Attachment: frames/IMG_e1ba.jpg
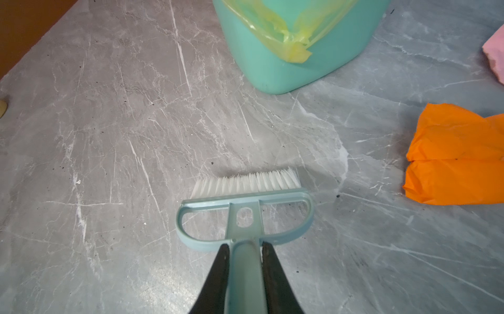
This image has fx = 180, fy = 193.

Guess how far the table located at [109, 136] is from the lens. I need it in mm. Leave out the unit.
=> 285
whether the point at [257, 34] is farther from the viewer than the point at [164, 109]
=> no
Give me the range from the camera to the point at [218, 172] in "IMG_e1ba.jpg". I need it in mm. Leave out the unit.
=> 226
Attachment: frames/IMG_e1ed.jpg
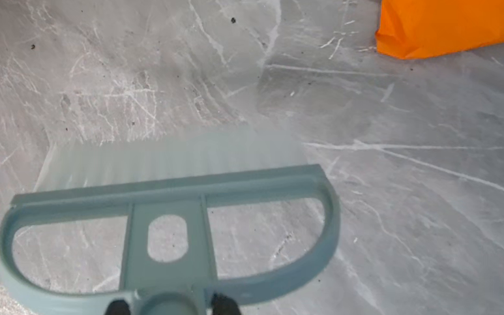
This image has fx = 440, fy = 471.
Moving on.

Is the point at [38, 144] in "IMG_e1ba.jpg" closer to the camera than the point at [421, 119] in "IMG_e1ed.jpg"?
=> no
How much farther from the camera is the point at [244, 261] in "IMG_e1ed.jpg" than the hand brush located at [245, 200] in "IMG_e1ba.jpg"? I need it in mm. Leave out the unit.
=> 109
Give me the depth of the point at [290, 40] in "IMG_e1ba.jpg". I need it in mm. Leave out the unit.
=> 147
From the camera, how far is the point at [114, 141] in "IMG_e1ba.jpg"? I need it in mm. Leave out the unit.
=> 279
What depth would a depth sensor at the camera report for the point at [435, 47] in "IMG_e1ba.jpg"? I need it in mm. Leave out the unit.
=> 232
